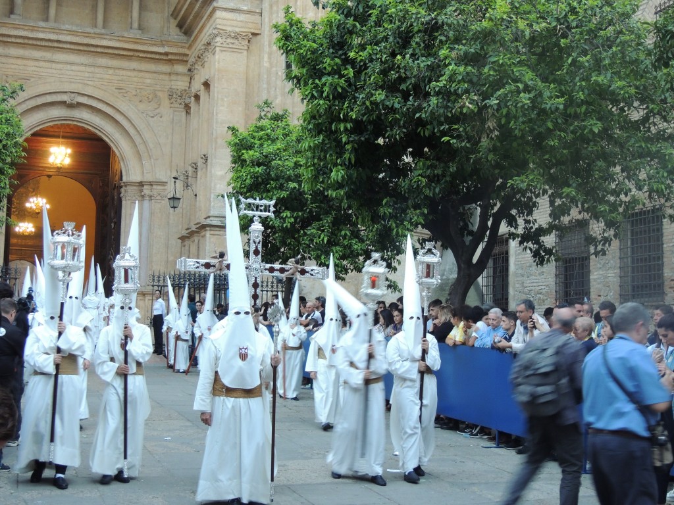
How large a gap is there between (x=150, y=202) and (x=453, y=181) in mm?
24396

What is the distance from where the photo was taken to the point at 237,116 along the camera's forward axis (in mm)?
32188

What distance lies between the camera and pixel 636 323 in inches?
220

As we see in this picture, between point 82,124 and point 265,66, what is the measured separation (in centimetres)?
976

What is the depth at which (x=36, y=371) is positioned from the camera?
8992 millimetres

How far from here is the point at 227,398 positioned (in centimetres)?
800

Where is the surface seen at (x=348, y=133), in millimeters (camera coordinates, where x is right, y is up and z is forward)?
(193, 1990, 14703)

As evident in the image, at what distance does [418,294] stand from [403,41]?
238 inches

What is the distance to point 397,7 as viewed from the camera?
14.1 m

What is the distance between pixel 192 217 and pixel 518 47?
2389 cm

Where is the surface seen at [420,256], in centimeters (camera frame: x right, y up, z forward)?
(98, -5, 1029)

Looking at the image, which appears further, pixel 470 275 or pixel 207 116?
pixel 207 116

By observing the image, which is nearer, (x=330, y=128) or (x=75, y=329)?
(x=75, y=329)

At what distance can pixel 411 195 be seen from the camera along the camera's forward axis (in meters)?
14.7

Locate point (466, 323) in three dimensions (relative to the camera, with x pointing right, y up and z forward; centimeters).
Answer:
(192, -105, 1298)

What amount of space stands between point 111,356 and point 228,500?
2.18 meters

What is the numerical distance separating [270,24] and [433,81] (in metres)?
19.4

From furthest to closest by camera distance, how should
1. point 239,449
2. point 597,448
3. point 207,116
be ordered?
point 207,116 → point 239,449 → point 597,448

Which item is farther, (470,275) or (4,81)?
(4,81)

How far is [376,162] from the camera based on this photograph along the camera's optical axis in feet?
50.5

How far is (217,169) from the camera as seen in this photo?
104ft

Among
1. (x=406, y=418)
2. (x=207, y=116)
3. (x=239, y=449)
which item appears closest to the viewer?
(x=239, y=449)

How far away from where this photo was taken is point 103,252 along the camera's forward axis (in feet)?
147
